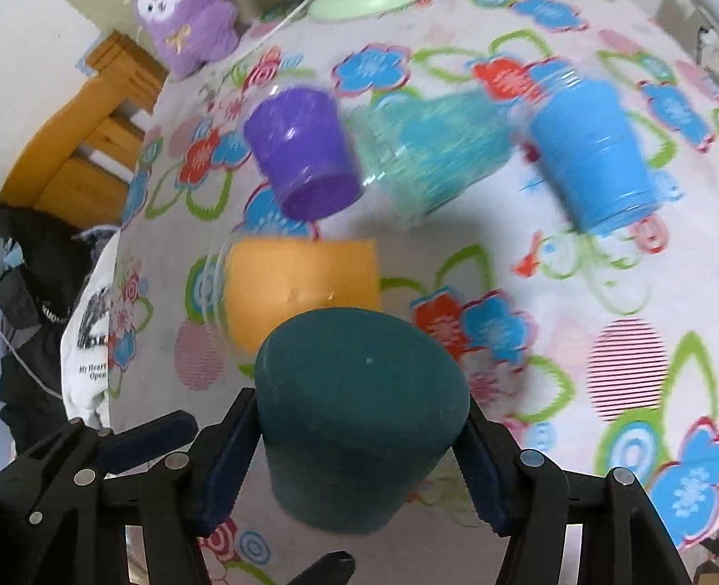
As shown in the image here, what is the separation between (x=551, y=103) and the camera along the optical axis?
136 millimetres

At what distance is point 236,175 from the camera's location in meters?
0.27

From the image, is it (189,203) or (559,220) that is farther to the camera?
(189,203)

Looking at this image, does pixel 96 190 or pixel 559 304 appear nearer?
pixel 559 304

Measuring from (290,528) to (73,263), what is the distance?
90.6cm

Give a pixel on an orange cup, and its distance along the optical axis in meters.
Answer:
(297, 293), 0.150 meters

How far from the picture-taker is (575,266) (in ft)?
0.55

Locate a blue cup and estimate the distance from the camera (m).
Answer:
(597, 151), 0.126 m

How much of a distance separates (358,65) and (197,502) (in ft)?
1.11

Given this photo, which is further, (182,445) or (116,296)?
(116,296)

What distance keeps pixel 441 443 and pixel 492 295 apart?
11.8 centimetres

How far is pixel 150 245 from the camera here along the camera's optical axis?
0.951ft

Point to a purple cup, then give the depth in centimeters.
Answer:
[301, 157], 18.1 centimeters

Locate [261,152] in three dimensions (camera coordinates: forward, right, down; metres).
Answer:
(0.192, -0.061, -0.088)

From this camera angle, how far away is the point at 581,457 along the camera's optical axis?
0.14 m

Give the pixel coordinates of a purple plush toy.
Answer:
[188,5]

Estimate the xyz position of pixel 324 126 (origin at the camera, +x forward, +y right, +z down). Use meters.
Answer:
(0.186, -0.021, -0.101)

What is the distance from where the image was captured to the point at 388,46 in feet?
0.86

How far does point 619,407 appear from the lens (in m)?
0.14

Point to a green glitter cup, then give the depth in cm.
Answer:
(433,157), 15.1 cm

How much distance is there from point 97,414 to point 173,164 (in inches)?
16.55

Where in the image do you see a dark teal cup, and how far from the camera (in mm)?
[356, 414], 78 mm

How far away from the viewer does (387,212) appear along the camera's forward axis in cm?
21.4
